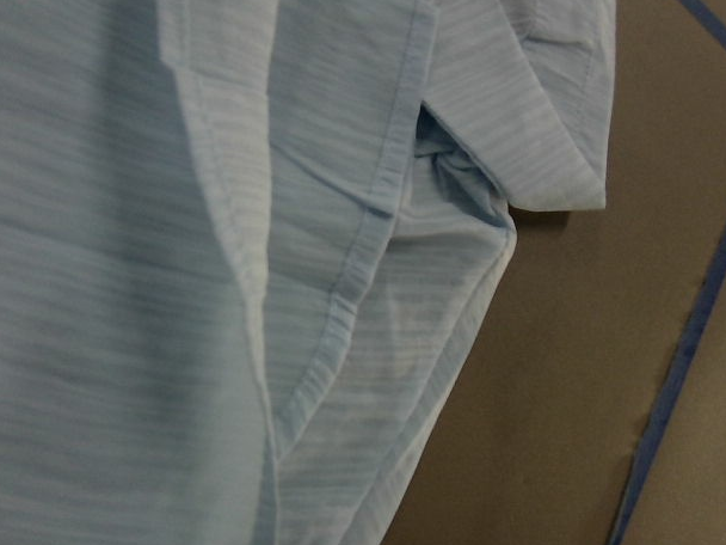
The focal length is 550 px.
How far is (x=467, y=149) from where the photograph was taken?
0.18 meters

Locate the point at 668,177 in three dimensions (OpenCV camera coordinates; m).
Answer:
(0.128, -0.040, 0.233)

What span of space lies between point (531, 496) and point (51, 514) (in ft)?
0.49

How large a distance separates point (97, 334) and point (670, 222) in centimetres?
21.9

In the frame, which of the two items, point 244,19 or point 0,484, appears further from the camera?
point 244,19

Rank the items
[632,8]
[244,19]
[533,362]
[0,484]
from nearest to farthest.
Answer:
[0,484]
[244,19]
[533,362]
[632,8]

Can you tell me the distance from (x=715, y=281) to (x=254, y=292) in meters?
0.20

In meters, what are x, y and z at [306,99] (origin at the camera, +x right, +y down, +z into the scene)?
(-0.018, -0.055, 0.175)

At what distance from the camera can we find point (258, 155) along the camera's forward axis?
0.546ft

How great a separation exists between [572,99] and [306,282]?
130mm

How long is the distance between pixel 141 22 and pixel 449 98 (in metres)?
0.10

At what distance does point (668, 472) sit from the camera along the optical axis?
0.22 meters

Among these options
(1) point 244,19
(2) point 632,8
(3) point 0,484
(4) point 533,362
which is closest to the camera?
(3) point 0,484

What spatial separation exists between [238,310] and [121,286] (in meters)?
0.03

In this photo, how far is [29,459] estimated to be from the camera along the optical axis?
137mm

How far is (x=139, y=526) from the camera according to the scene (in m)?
0.14

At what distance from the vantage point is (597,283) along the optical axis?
0.700ft

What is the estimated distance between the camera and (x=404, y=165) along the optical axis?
0.19 metres

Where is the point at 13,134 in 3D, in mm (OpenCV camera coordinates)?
(-92, -36, 144)

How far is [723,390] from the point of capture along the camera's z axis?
232 millimetres

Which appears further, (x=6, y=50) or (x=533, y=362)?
(x=533, y=362)

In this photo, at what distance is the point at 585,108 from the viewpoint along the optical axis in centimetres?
21.6

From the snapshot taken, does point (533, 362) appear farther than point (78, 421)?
Yes
